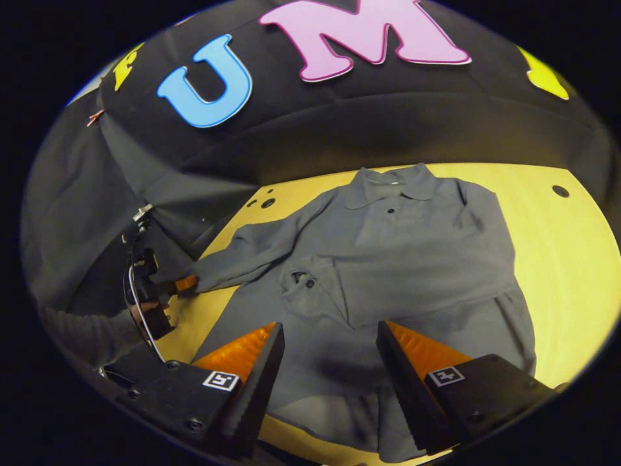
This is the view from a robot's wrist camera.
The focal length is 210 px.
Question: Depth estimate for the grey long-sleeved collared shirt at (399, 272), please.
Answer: Looks like 26.8 cm.

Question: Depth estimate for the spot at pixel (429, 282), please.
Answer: Looks like 23.2 cm.

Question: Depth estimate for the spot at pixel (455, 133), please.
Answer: Looks like 33.6 cm.

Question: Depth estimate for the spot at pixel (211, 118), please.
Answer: Looks like 43.7 cm.

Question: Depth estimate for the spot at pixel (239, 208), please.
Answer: Looks like 78.9 cm.

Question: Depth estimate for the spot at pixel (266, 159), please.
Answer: Looks like 58.4 cm.

